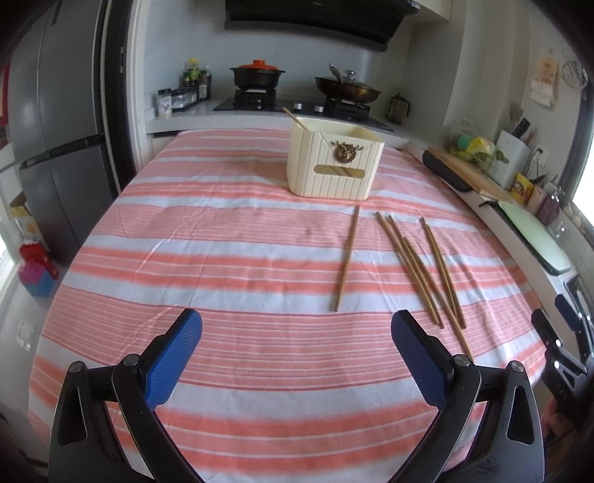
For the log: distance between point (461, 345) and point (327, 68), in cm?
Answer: approx. 138.4 cm
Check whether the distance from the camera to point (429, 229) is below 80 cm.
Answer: yes
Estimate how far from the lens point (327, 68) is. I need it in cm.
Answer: approx. 101.0 cm
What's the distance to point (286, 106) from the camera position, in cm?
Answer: approx. 89.6 cm
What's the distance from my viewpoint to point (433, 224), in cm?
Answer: approx. 41.6 cm
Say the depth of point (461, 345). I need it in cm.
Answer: approx. 21.5 cm
